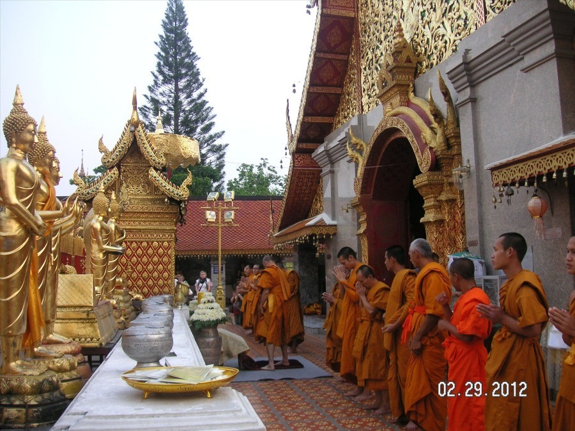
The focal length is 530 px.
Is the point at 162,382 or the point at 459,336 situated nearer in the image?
the point at 162,382

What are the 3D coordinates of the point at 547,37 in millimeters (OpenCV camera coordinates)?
(2341, -1603, 4793)

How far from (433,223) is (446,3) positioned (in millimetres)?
2851

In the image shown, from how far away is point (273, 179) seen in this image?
35.3 metres

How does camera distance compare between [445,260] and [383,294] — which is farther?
[445,260]

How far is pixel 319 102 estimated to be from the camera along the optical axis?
11188mm

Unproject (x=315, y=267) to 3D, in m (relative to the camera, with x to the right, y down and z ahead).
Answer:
(0.73, 1.38, 13.99)

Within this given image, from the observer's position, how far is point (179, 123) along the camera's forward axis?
96.0ft

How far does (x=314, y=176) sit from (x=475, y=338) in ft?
29.3

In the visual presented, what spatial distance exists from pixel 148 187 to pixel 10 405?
8.93m

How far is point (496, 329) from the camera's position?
5211 millimetres

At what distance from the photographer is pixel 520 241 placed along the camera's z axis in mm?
3377

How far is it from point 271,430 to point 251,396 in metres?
1.46

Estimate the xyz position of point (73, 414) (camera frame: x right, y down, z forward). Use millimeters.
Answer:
(-788, 731, 1960)

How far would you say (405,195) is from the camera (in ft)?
29.9

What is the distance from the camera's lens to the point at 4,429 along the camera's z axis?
3189 mm

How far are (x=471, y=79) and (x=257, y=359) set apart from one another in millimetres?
5454

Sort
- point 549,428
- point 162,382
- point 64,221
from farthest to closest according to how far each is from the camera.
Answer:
point 64,221
point 549,428
point 162,382

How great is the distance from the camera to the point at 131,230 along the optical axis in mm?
11633

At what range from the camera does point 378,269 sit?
28.8ft

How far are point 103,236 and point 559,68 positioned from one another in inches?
233

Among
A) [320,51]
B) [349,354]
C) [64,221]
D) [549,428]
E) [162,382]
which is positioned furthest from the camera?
[320,51]

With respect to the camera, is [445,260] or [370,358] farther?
[445,260]
